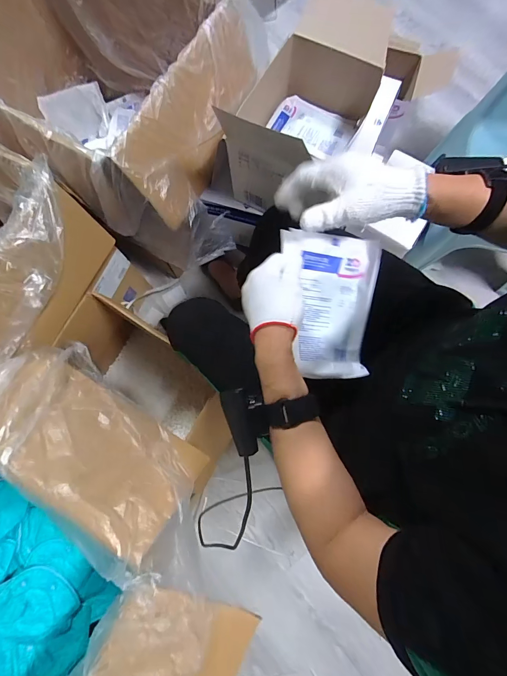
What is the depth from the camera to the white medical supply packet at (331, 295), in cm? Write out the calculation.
Opposite edges: (329, 234), (329, 378)
Physical span across the line of sight ~ 19.4 cm
Span in the image = 378 - 234 = 144 px
Focal length ~ 330 px
Depth = focal length * physical span / span in the image = 330 * 19.4 / 144 = 44.5 cm
